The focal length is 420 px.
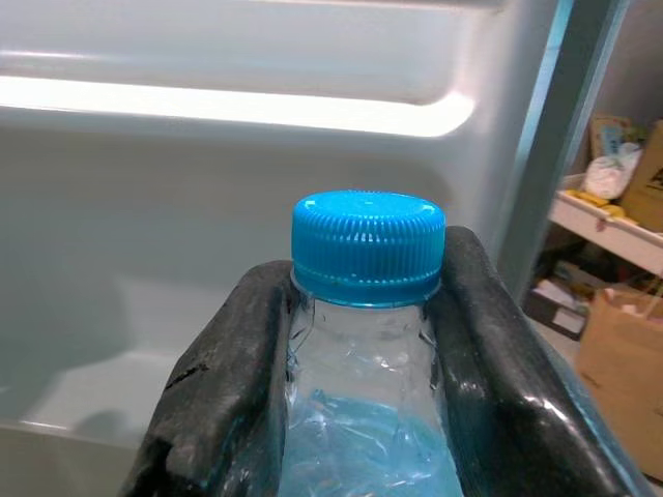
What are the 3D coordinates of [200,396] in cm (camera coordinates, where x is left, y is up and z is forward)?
(1.8, -2.1, 5.8)

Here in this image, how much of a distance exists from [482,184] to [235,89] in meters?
0.111

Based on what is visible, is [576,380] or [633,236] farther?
[633,236]

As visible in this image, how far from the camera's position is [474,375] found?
61 mm

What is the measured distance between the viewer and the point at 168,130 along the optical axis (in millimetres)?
185

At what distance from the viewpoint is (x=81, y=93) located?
17.7 cm

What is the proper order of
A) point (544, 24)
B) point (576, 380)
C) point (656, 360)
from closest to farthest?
point (576, 380) → point (544, 24) → point (656, 360)

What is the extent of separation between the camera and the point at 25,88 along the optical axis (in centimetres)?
17.7

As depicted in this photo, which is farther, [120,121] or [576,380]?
[120,121]

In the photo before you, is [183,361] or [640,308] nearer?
[183,361]

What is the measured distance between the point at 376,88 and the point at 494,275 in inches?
4.58

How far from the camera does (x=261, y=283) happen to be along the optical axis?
8.1cm

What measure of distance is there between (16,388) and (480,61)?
0.341m

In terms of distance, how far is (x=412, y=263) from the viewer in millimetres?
71

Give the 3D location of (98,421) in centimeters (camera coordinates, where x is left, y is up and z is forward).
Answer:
(15.3, -11.6, 27.2)

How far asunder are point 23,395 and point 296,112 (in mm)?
270

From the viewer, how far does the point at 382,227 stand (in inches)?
2.68

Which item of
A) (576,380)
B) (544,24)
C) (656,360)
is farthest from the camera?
(656,360)

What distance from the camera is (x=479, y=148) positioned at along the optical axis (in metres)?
0.172

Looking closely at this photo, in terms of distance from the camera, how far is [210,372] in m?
0.060

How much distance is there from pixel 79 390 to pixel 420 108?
284 mm

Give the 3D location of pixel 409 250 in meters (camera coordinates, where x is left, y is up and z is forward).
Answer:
(-0.013, -0.001, 0.070)
